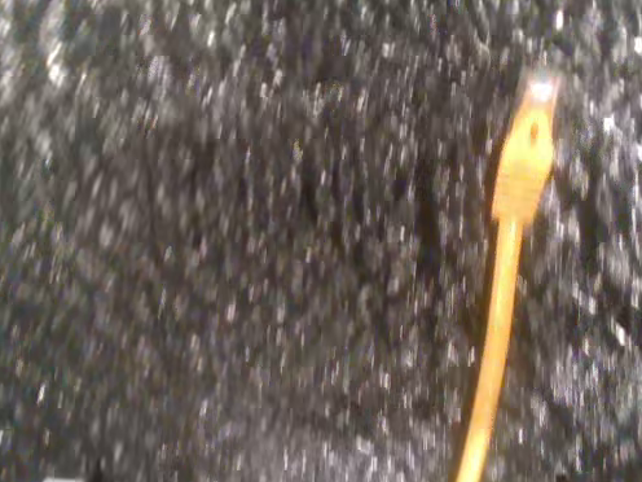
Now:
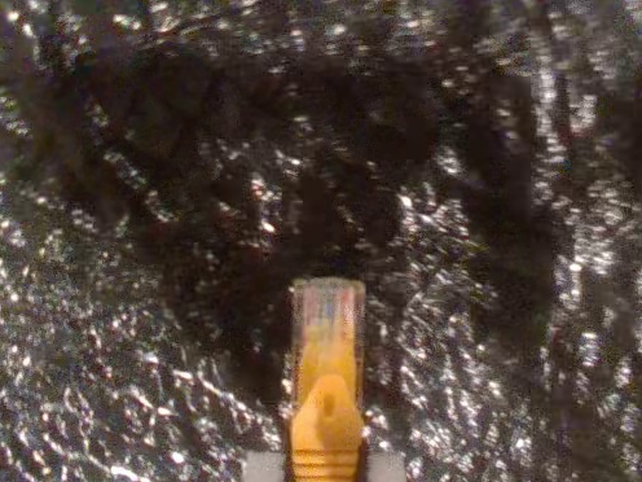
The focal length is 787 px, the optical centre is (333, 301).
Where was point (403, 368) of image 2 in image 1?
[601, 178]
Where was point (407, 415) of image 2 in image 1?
[597, 224]
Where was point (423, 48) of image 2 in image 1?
out of view
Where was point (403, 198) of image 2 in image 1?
[621, 29]
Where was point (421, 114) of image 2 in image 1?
out of view
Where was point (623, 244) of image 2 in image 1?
out of view
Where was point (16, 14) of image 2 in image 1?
out of view
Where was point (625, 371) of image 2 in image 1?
out of view
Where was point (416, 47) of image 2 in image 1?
out of view
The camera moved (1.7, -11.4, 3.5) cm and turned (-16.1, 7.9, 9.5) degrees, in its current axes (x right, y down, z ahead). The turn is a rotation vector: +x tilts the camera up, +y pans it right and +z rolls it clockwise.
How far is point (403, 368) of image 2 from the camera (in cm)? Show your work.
Match in image 1: (601, 178)
Lens distortion: small
Corrected for the turn = (601, 178) rotated by (16.1, -7.9, -9.5) degrees = (460, -94)
Shift in y = -94 - 368 = -462 px
Pixels from centre = -94 - 301 = -395 px
Depth = (focal length × move down - pixels from centre × move ahead) / shift = (787 × (-11.4) - (-395) × 3.5) / (-462) = (-8971.8 - (-1382.5)) / (-462) = -7589.3 / (-462) = 16.4 cm
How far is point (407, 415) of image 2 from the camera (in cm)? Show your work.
Match in image 1: (597, 224)
Lens distortion: small
Corrected for the turn = (597, 224) rotated by (16.1, -7.9, -9.5) degrees = (460, -41)
Shift in y = -41 - 415 = -456 px
Pixels from centre = -41 - 301 = -342 px
Depth = (focal length × move down - pixels from centre × move ahead) / shift = (787 × (-11.4) - (-342) × 3.5) / (-456) = (-8971.8 - (-1197)) / (-456) = -7774.8 / (-456) = 17.1 cm
